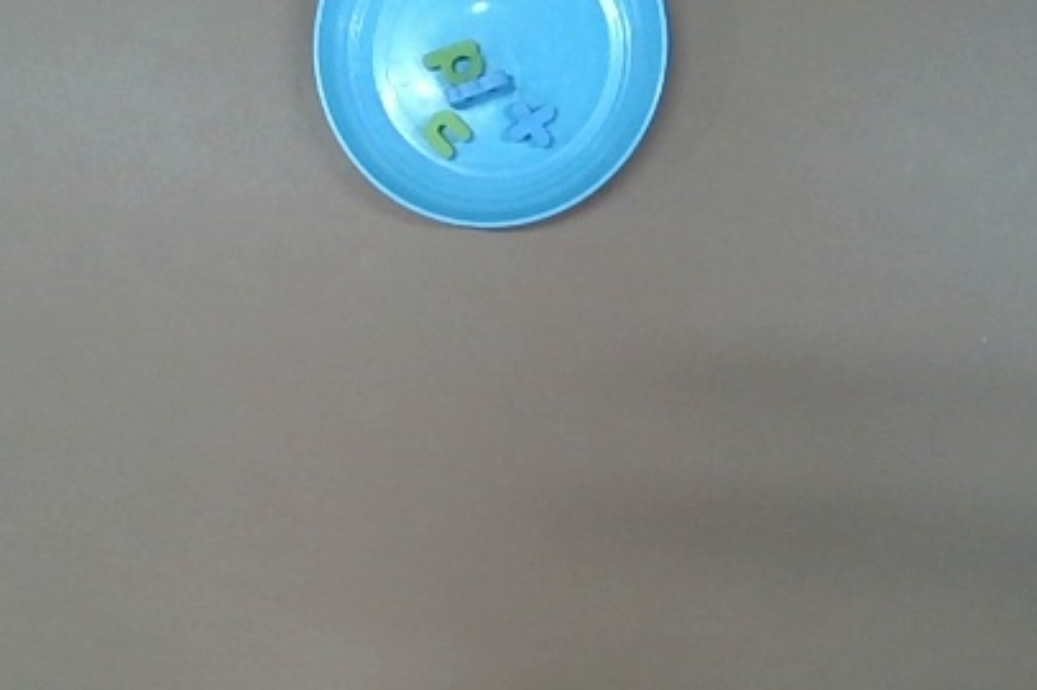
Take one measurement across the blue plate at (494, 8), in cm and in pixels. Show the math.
Physical span: about 19.7 cm
Opposite edges: (315, 44), (665, 44)
Apparent span = 665 - 315 = 350 px
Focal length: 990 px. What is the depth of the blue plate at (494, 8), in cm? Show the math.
Distance from the camera = focal length * physical span / apparent span = 990 * 19.7 / 350 = 55.7 cm
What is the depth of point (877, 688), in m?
0.63
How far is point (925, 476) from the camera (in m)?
0.61
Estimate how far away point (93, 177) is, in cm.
60.1
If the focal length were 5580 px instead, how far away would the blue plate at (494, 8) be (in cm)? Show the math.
Distance from the camera = focal length * physical span / apparent span = 5580 * 19.7 / 350 = 314.1 cm
